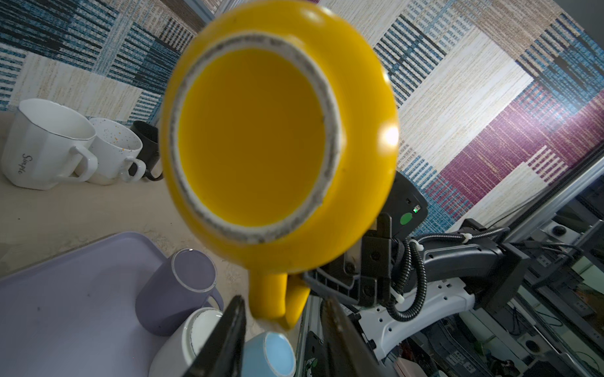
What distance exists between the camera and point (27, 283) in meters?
0.237

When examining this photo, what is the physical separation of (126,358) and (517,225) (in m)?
0.897

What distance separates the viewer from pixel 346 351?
0.219 ft

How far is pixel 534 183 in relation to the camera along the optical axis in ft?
2.116

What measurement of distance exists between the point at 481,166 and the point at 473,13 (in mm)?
371

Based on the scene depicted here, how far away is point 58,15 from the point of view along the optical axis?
0.365m

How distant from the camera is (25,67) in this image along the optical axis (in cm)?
37.1

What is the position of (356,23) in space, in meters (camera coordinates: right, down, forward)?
(0.150, -0.434, 0.614)

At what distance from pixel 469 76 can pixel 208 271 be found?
76.3 cm

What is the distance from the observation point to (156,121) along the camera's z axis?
0.737 meters

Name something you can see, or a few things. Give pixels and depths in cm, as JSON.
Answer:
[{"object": "upturned purple mug", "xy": [178, 290], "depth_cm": 28.8}]

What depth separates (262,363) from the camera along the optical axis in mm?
282

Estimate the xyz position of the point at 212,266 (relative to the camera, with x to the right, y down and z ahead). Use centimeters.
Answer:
(-14.6, 11.8, 35.2)

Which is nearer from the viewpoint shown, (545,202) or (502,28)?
(502,28)

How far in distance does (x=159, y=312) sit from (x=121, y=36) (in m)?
0.574

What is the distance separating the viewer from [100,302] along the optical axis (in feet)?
0.917

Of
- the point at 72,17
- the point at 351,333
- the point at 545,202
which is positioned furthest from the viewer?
the point at 545,202

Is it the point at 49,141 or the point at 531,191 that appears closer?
the point at 49,141
